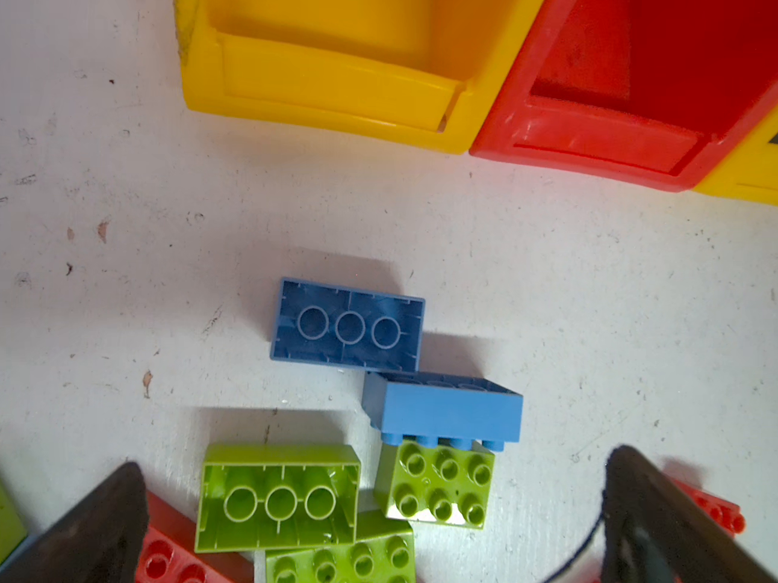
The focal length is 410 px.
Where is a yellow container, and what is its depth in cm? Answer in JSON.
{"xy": [356, 15], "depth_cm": 19.9}
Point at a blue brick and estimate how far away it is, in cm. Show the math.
Pixel: (336, 326)
Endpoints: (275, 318), (421, 335)
Span in pixels = √((421 − 275)² + (335 − 318)²) = 147 px
Real span ≈ 6.4 cm
Distance from the camera = focal length × real span ÷ span in pixels = 410 × 6.4 ÷ 147 = 17.9 cm
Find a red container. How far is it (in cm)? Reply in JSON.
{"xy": [685, 40], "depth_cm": 20.2}
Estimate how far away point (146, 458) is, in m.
0.173
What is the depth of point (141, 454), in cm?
17.3
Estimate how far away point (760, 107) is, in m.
0.171
